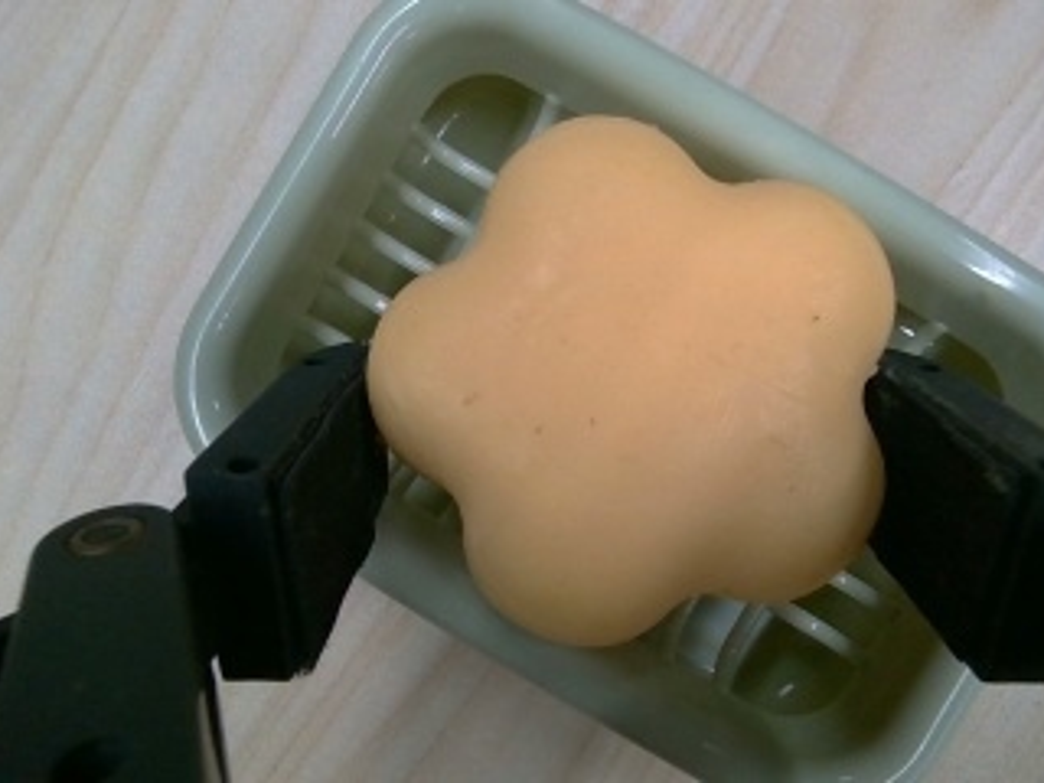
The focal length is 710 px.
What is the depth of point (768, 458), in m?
0.08
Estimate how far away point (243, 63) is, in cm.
13.5
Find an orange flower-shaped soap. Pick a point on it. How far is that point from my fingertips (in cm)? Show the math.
Where the fingertips would meet: pixel (627, 404), depth ≈ 11.2 cm
Orange flower-shaped soap: pixel (618, 367), depth ≈ 7.9 cm
Forward = object depth − fingertip depth = 7.9 − 11.2 = -3.3 cm
Right of the fingertips ≈ -0.4 cm
Down from the fingertips ≈ -0.5 cm
Straight-line distance = √(forward² + right² + down²) = √((-3.3)² + (-0.4)² + (-0.5)²) = 3.4 cm
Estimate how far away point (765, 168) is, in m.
0.10
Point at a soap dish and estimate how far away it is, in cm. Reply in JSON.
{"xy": [810, 690], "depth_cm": 11.5}
